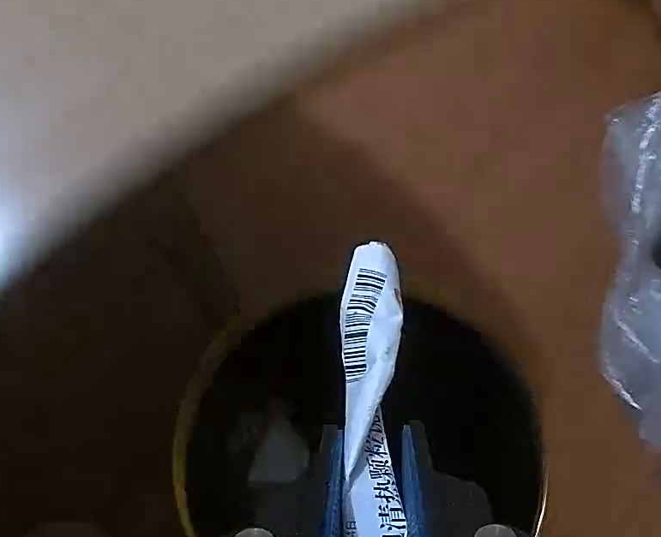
Estimate depth: the spot at (38, 449).
1. 0.482 meters 2. 1.001 meters
-> 1
Does the camera see the spot at (627, 520) at a greater distance than the spot at (645, 85)?
1. No 2. Yes
-> 1
I wonder if the spot at (544, 187) is further away from the camera than the spot at (171, 53).
1. No 2. Yes
-> 2
Of the two, the spot at (498, 422) and the spot at (224, 53), which one is farther back?
1. the spot at (498, 422) 2. the spot at (224, 53)
-> 1
Determine the distance from the spot at (544, 187) to the spot at (498, 422).
1. 0.113 meters 2. 0.593 meters 3. 0.341 meters 4. 0.196 meters
-> 2
how far is it the spot at (627, 520) to the spot at (645, 85)
1. 1.864 meters 2. 5.781 meters 3. 1.059 meters 4. 3.283 meters
-> 3
How far would I have to move to get from the spot at (38, 449) to the spot at (224, 53) in a straight line?
1. 0.503 meters 2. 0.247 meters
-> 1
